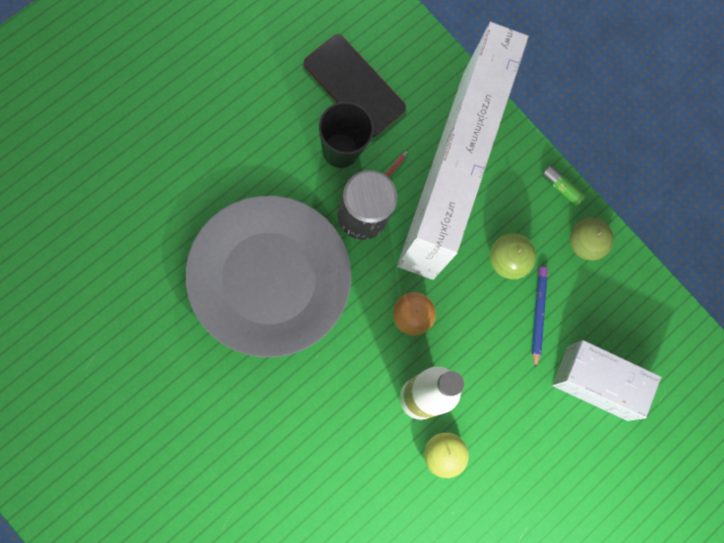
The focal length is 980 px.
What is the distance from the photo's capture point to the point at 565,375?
4.504 feet

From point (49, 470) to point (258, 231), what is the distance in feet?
1.420

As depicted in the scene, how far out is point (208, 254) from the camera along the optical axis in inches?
54.78

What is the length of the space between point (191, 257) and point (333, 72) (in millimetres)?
355

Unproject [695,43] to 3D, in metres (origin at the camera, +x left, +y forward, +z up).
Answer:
(-0.776, 2.272, 0.529)

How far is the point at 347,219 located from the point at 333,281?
96 mm

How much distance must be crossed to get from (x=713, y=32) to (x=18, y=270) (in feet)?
5.517

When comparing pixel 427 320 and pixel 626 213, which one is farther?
pixel 626 213

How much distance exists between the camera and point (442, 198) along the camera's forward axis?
1.273 metres

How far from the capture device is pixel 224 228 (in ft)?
4.594

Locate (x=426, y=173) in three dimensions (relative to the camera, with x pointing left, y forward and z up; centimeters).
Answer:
(-9.6, 146.5, 14.6)

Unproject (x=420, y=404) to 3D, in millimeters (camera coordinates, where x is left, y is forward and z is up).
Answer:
(-75, 1255, -170)

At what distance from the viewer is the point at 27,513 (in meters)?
1.310

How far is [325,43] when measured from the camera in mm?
1481

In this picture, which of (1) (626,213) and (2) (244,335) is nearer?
(2) (244,335)

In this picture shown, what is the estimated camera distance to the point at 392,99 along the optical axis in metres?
1.474

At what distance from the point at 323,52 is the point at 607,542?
0.824m

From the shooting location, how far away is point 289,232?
1418 mm

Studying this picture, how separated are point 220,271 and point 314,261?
13.4 centimetres

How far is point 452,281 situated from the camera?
143.5 cm

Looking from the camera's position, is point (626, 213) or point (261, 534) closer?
point (261, 534)
